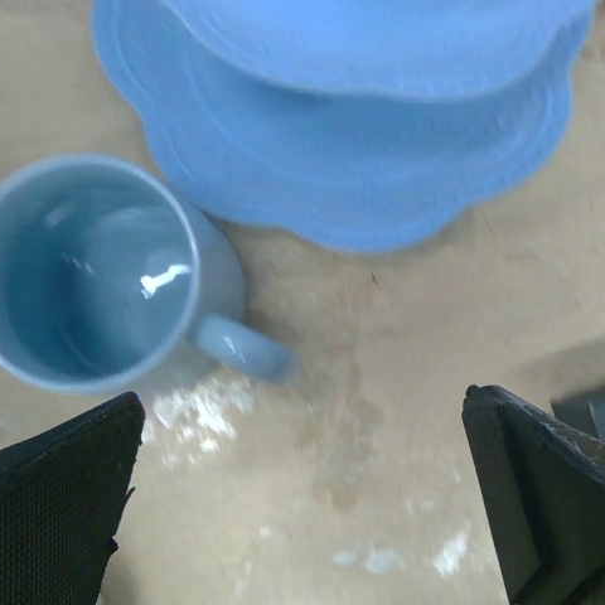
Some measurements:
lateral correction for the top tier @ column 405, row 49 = right 3.0 cm
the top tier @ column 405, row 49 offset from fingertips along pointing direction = 11.1 cm
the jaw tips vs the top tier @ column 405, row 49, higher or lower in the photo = lower
